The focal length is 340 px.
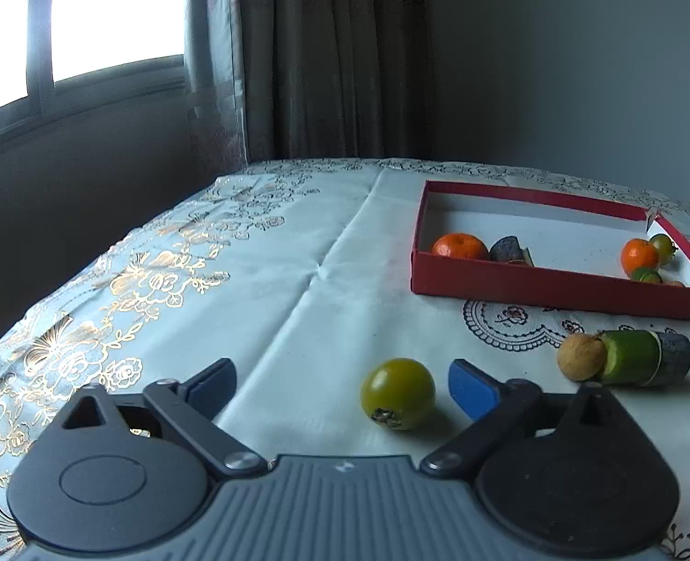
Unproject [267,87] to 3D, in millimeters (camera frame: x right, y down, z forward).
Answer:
(-170, -423, 659)

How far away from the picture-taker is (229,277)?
283mm

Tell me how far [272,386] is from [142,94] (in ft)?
2.561

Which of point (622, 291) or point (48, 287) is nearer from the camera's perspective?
point (622, 291)

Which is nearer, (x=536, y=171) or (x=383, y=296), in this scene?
(x=383, y=296)

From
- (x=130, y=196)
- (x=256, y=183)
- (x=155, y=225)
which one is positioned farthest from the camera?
(x=130, y=196)

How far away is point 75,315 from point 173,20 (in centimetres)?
79.5

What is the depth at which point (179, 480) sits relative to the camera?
5.2cm

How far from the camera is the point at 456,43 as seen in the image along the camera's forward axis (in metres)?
1.021

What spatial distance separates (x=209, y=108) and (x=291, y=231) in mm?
522

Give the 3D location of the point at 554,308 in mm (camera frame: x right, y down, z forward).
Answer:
(156, 21, 222)

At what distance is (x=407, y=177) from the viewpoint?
0.506 m

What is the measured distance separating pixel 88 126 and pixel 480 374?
83.7 cm

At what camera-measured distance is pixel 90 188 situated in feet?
1.948

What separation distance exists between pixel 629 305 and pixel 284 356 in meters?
0.258

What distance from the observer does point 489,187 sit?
366 millimetres

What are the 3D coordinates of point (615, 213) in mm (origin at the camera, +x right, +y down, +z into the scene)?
(337, -83, 325)

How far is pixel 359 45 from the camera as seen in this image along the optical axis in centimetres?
80.0

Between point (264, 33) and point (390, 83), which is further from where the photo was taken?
point (390, 83)

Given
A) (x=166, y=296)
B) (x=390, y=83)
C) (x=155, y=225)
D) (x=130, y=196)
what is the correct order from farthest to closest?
1. (x=390, y=83)
2. (x=130, y=196)
3. (x=155, y=225)
4. (x=166, y=296)

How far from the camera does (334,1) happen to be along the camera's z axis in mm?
689

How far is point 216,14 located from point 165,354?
0.739 meters

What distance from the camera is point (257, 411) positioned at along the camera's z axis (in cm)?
16.6
